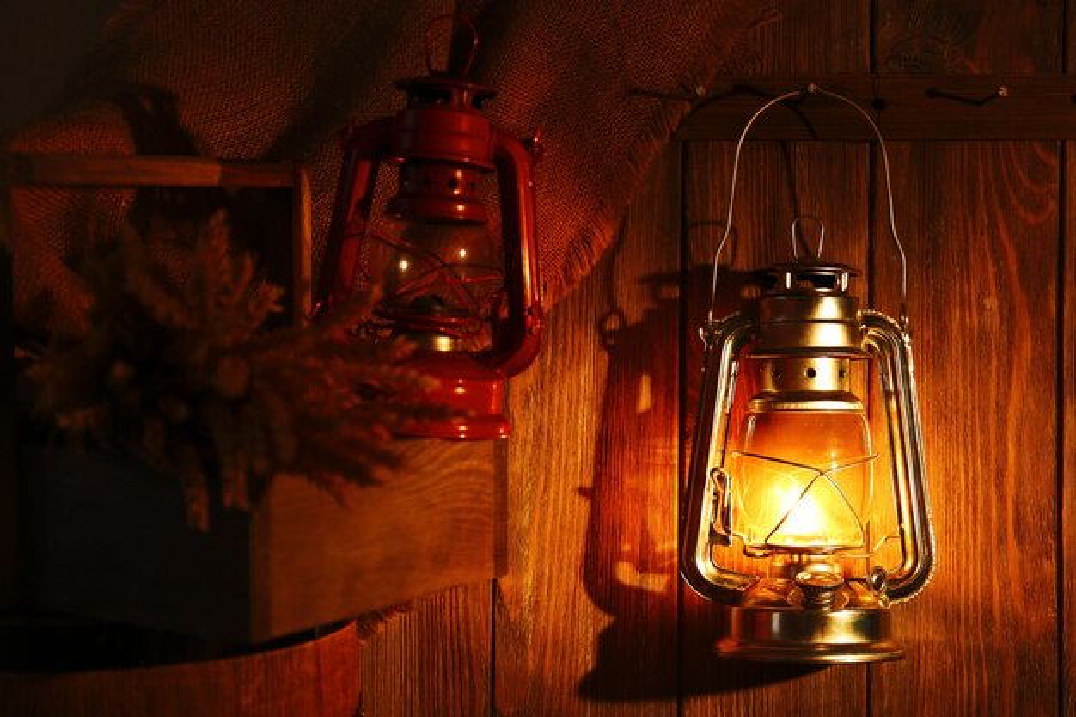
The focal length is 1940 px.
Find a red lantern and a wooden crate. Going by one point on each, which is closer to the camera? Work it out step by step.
Red lantern: at (442, 243), depth ≈ 122.8 cm
Wooden crate: at (256, 551), depth ≈ 104.3 cm
Depths: 104.3 < 122.8
Answer: wooden crate
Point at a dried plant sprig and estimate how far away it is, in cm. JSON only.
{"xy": [224, 373], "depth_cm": 101.4}
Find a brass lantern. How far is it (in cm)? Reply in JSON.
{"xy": [810, 461], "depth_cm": 130.6}
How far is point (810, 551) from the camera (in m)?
1.30
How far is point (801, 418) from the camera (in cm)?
131.1
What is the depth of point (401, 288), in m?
1.22
